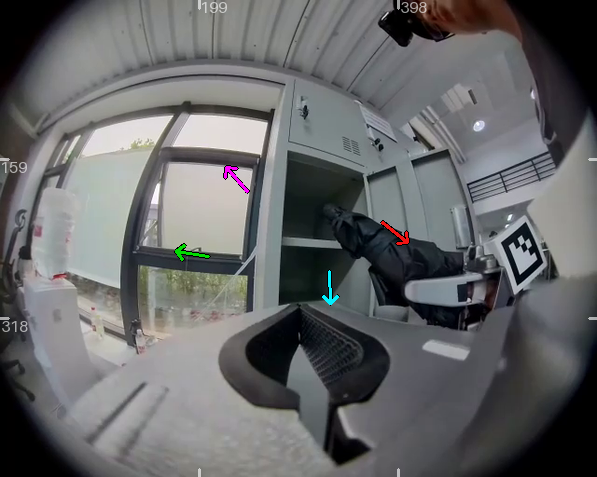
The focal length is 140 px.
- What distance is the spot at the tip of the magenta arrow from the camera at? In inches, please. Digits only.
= 41.2
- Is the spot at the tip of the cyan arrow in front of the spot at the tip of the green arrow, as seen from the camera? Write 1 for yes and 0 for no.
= 1
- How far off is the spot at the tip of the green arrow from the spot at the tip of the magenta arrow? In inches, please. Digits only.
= 30.3
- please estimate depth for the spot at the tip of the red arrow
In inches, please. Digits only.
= 6.5
